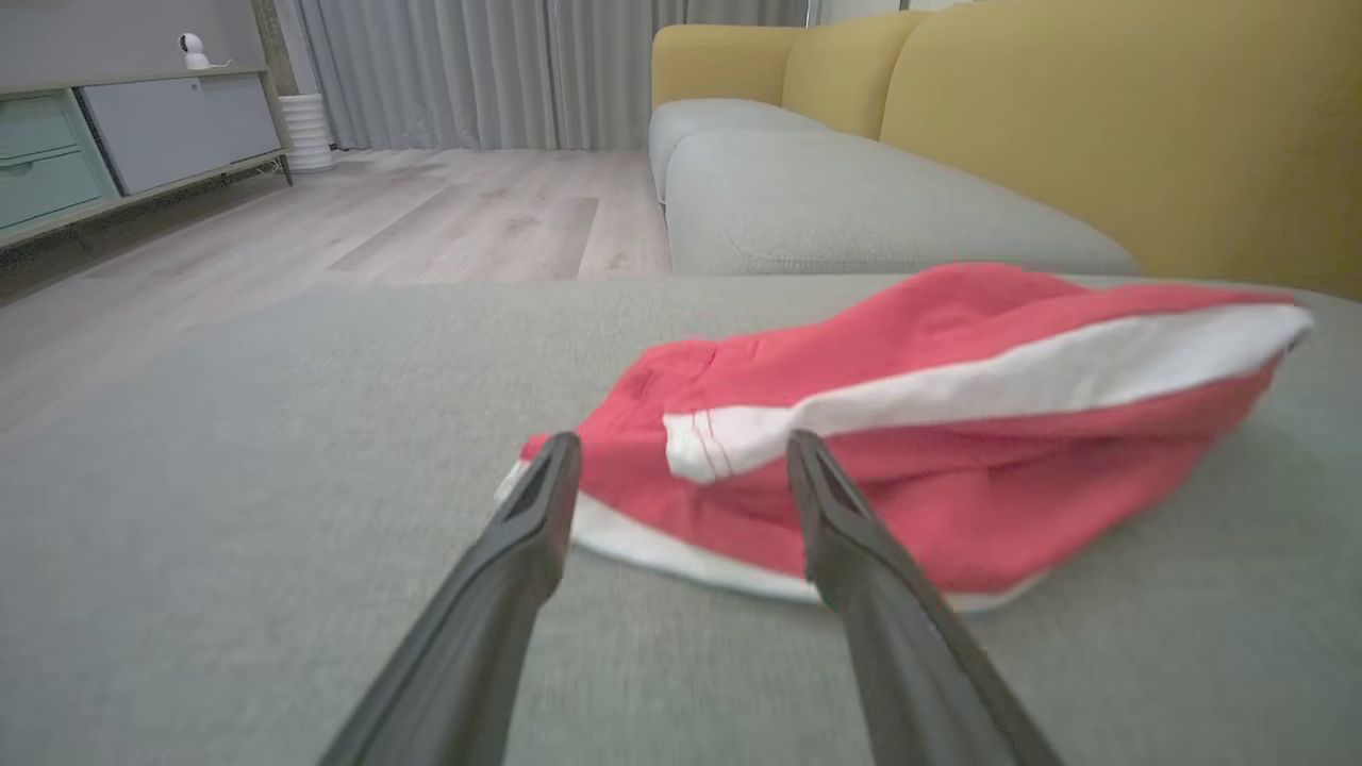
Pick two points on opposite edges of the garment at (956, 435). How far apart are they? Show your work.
Real span: about 23.9 cm
Edge pixels: (588, 416), (1207, 448)
Span in pixels = sqrt((1207 - 588)^2 + (448 - 416)^2) = 620 px
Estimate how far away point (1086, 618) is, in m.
0.16
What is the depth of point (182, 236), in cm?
171.0
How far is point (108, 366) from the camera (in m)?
1.00
